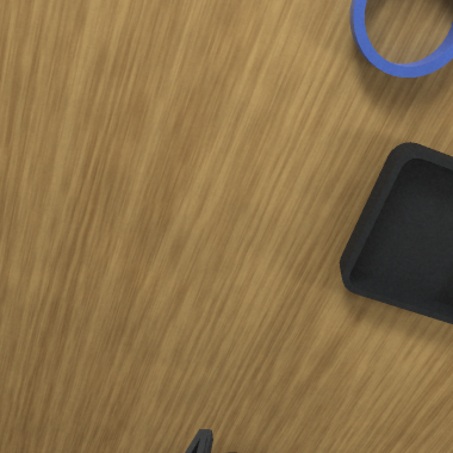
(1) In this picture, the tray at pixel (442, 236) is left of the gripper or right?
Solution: right
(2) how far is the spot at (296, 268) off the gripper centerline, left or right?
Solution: 0.4 in to the left
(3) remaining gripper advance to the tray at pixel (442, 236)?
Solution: 12.1 in
